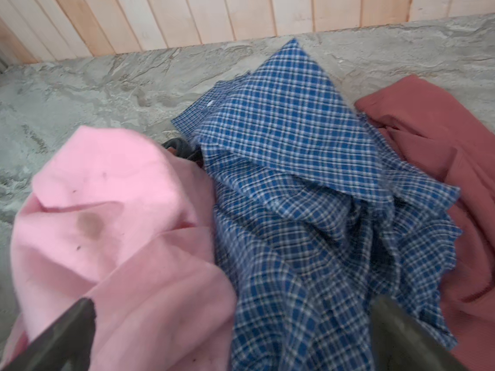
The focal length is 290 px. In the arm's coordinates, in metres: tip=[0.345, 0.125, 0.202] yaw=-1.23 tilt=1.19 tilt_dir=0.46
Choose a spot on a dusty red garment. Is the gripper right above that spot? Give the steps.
Dusty red garment: at (492, 228)
Spot straight below the gripper: (260, 339)
Offset right in the picture ≈ 0.155 m
Offset up in the picture ≈ 0.070 m
Picture right, in the arm's axes = (cos(yaw), sin(yaw)) = (cos(-1.23), sin(-1.23)) = (0.334, -0.942)
Picture up, in the arm's axes = (-sin(yaw), cos(yaw)) = (0.942, 0.334)
Move = offset right × picture right + offset up × picture up = 0.155 × (0.334, -0.942) + 0.070 × (0.942, 0.334) = (0.118, -0.123) m
New position = tip + move = (0.345, 0.125) + (0.118, -0.123) = (0.463, 0.002) m
Length of the move = √(0.118² + (-0.123)²) = 0.170 m
Lined up (within 0.02 m)? 0.170 ≥ 0.02, so no
